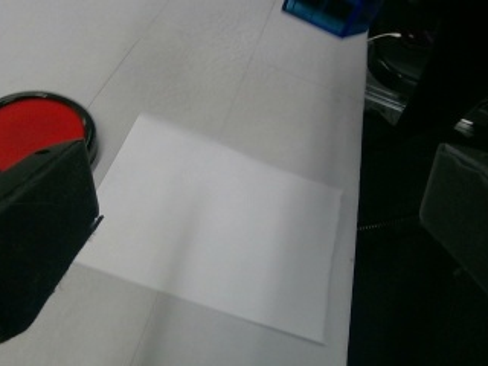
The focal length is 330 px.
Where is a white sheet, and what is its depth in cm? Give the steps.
Position in the image: (217, 229)
Endpoints: (101, 185), (330, 261)
Size in the image = sqrt((330 - 101)^2 + (261 - 185)^2) = 241 px
Actual size ≈ 14.8 cm
Depth = focal length * actual size / size in the image = 330 * 14.8 / 241 = 20.3 cm
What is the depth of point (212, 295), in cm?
18.1
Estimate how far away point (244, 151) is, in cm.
23.6
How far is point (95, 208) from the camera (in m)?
0.09
